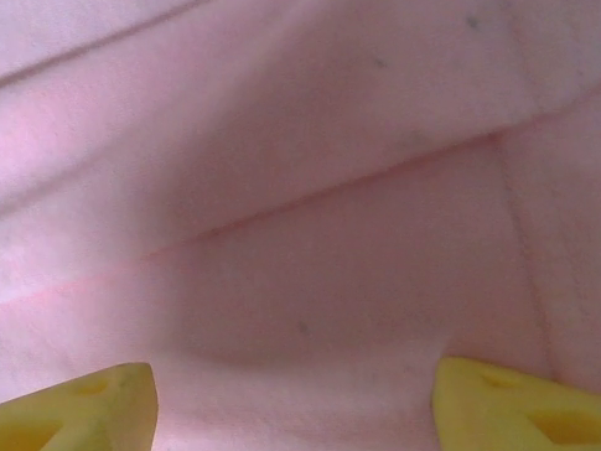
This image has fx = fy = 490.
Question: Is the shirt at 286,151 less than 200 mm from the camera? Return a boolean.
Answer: true

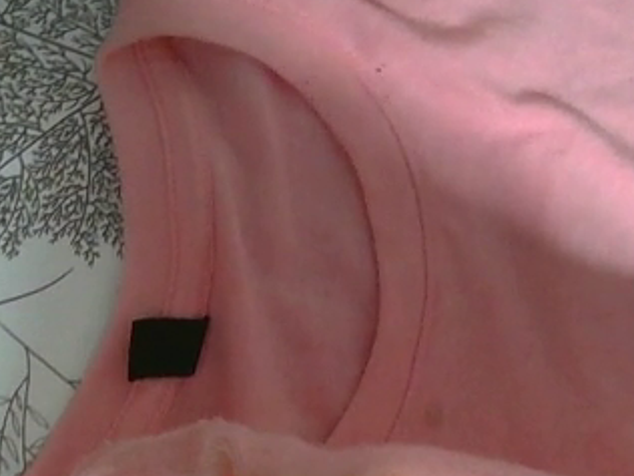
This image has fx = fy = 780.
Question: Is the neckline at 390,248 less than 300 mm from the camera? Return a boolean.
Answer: true

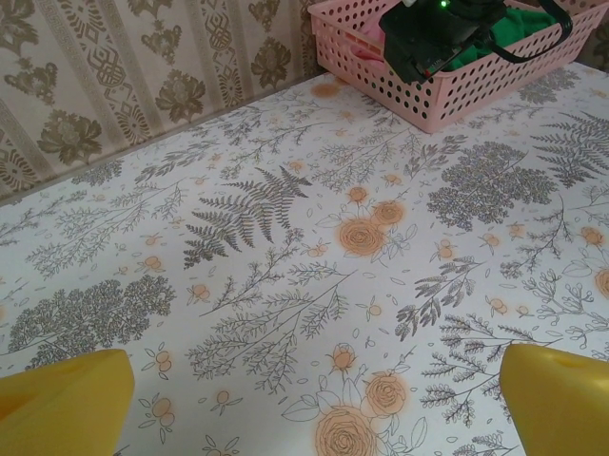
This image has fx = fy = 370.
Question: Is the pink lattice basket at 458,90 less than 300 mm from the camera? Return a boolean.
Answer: false

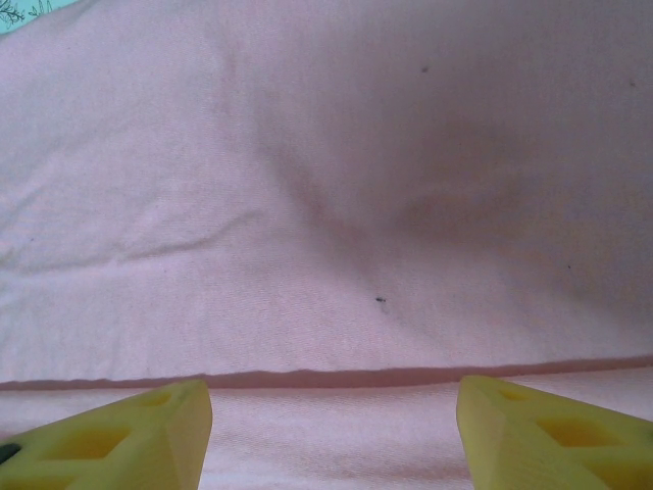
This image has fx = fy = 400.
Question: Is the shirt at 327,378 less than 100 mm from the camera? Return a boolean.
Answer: false

